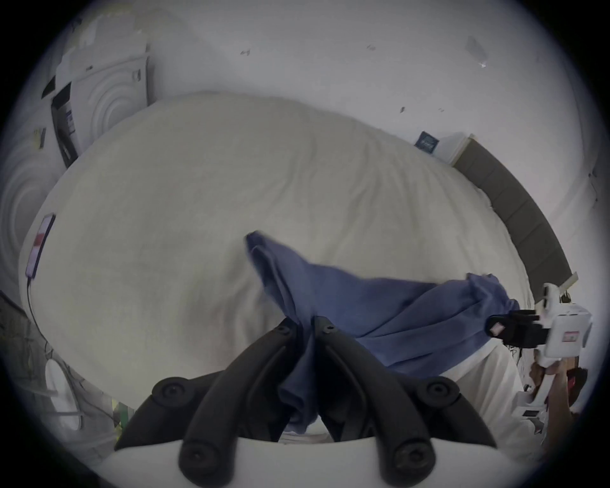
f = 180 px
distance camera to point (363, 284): 22 centimetres
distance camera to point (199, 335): 15 centimetres
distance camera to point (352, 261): 25 centimetres
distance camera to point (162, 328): 14 centimetres
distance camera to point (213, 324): 16 centimetres
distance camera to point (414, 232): 33 centimetres
